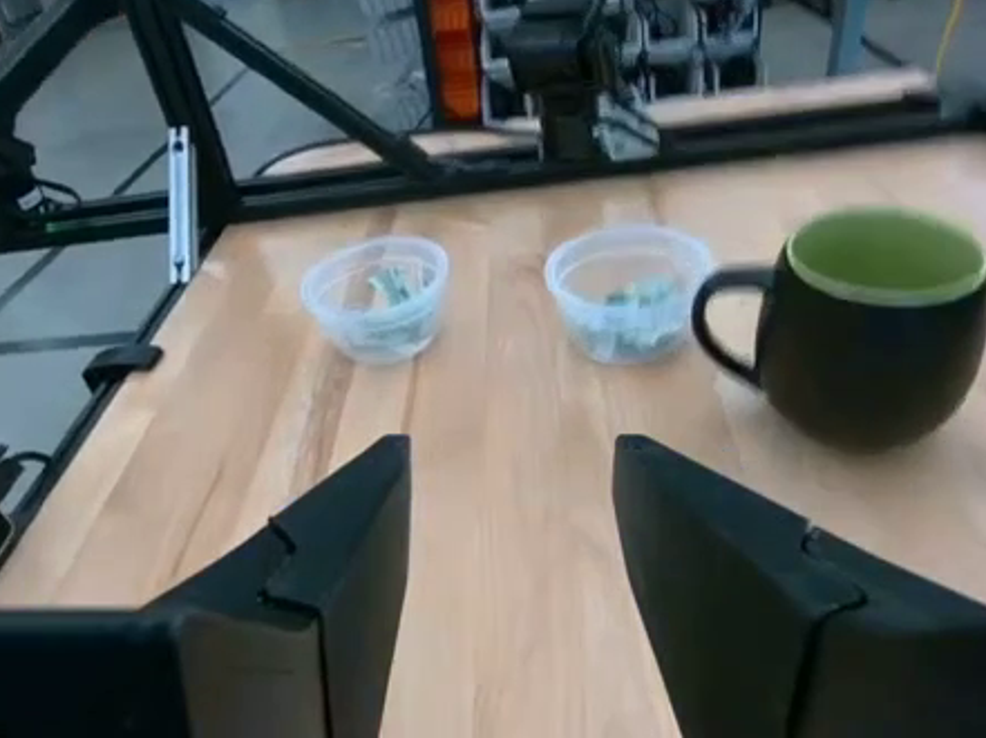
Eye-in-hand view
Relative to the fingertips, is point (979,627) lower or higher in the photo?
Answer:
Point (979,627) is lower in the photo.
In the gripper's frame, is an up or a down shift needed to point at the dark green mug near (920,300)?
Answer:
It's down in the gripper's frame.
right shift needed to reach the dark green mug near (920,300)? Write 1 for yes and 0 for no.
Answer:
1
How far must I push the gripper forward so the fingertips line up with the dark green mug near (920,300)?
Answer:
0.200 m more.
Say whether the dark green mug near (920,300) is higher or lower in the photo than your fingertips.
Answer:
The dark green mug near (920,300) is higher in the photo.
